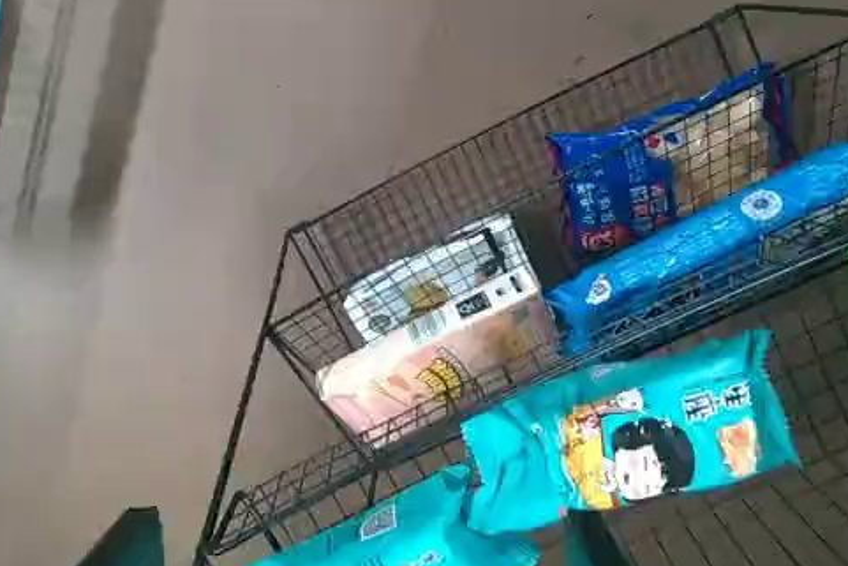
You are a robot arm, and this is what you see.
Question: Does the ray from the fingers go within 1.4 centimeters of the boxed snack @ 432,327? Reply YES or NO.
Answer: NO

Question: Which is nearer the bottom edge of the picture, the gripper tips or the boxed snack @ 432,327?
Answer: the gripper tips

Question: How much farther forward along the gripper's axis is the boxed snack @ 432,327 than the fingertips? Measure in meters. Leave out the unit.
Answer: 0.28

